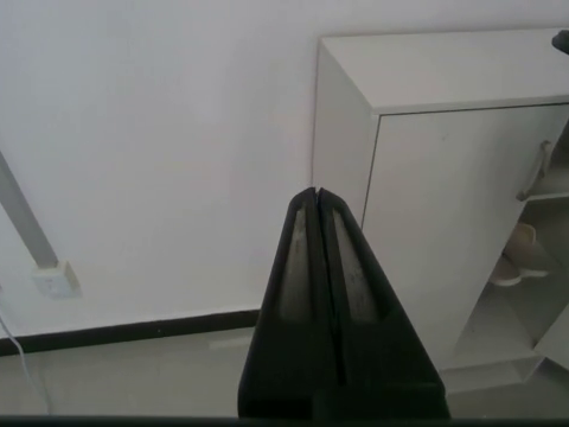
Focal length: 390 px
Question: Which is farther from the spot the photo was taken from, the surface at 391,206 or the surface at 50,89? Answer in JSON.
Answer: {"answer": "surface at 50,89"}

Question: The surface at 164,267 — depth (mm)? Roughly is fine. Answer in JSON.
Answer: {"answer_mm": 935}

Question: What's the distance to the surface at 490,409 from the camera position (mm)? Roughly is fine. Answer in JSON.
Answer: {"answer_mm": 945}

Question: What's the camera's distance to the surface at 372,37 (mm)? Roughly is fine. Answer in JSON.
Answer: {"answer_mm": 656}

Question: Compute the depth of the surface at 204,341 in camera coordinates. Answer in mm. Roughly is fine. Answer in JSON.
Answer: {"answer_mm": 1077}

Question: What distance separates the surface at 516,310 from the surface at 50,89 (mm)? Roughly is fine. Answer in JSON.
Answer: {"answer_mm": 1147}

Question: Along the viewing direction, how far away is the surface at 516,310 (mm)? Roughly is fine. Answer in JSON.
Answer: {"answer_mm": 988}

